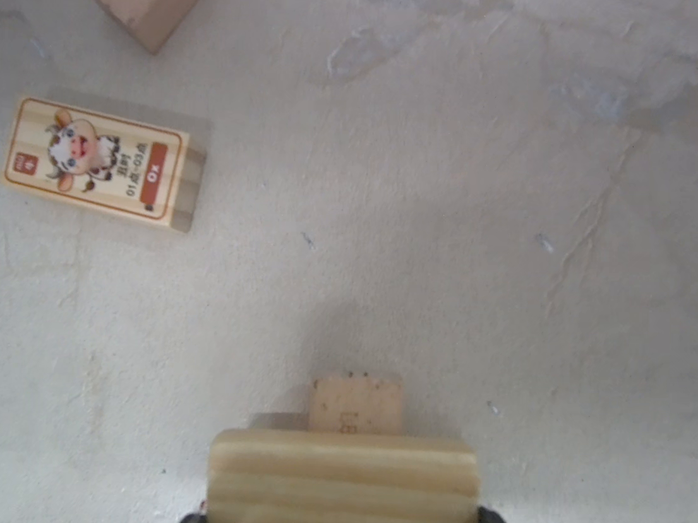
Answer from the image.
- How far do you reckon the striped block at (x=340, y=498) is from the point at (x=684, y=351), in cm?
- 12.1cm
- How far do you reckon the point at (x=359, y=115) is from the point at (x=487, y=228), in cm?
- 5.6cm
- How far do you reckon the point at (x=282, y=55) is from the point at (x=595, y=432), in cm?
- 15.7cm
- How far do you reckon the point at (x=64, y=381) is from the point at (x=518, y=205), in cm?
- 16.6cm
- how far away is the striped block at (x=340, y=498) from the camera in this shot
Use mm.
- 89mm
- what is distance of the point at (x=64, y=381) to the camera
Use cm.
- 14.5cm
